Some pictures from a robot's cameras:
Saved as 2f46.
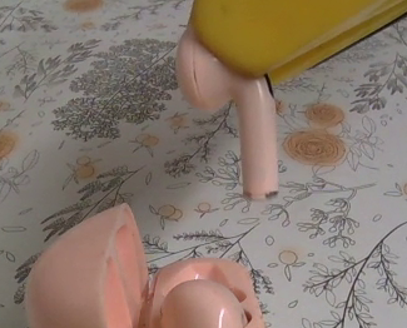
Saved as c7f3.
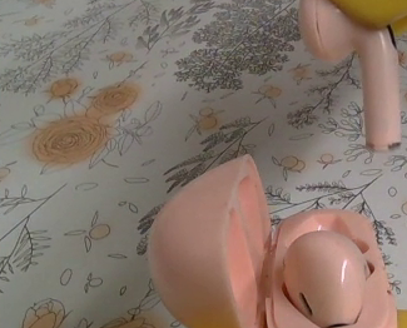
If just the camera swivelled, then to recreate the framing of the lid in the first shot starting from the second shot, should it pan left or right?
Right
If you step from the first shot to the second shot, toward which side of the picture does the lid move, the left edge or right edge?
Right edge
